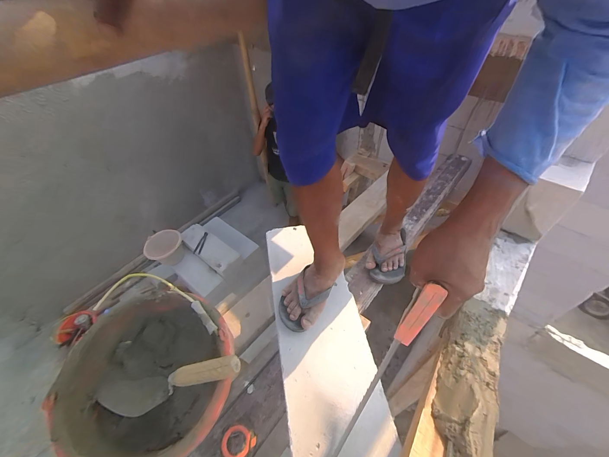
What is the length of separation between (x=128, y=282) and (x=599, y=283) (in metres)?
3.111

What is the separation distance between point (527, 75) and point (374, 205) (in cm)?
75.7

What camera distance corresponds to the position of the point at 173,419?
44.6 centimetres

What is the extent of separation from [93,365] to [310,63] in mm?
606

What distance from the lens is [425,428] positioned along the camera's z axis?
40.3 centimetres

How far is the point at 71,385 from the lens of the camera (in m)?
0.419

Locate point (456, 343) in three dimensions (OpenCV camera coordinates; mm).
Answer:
(339, 256, 592)

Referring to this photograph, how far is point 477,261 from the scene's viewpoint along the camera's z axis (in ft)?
0.918

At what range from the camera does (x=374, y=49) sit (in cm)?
35.3

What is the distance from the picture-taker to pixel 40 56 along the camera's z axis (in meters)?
0.251

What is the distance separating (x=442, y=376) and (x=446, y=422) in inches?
4.19

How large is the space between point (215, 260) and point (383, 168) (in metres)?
1.311

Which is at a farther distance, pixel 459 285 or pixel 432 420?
pixel 432 420

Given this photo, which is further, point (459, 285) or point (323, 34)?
point (323, 34)

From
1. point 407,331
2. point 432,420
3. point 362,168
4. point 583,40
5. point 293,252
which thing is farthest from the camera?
point 362,168

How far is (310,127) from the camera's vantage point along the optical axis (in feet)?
1.275

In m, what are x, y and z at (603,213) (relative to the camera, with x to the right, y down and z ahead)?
(1.474, -0.074, 1.311)

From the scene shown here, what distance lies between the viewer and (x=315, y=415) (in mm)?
488

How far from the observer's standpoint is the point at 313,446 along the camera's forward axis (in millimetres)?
457

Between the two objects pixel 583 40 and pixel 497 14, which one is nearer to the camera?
pixel 583 40

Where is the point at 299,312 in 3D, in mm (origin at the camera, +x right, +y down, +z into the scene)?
(-12, 185, 584)

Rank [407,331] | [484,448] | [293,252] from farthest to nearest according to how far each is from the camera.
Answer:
[293,252] > [484,448] > [407,331]

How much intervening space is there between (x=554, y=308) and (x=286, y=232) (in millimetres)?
2007
